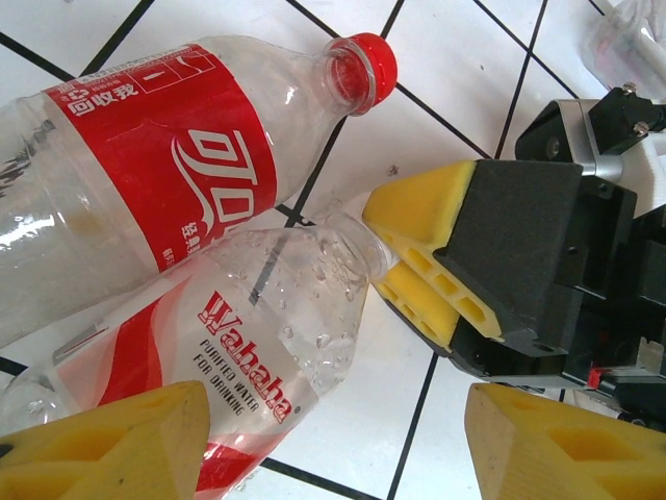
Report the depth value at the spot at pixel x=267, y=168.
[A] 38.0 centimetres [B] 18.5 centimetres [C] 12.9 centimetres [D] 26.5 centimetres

[C] 12.9 centimetres

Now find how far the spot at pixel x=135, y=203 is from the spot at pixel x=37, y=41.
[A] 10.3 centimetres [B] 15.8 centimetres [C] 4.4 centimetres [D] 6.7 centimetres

[A] 10.3 centimetres

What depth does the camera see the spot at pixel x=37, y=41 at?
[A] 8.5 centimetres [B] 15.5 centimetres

[B] 15.5 centimetres

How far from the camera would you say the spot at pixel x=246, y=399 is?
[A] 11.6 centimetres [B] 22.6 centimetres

[A] 11.6 centimetres

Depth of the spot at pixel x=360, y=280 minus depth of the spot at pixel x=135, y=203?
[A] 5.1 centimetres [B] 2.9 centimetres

[A] 5.1 centimetres

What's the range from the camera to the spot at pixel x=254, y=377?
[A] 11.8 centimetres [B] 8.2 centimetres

[A] 11.8 centimetres

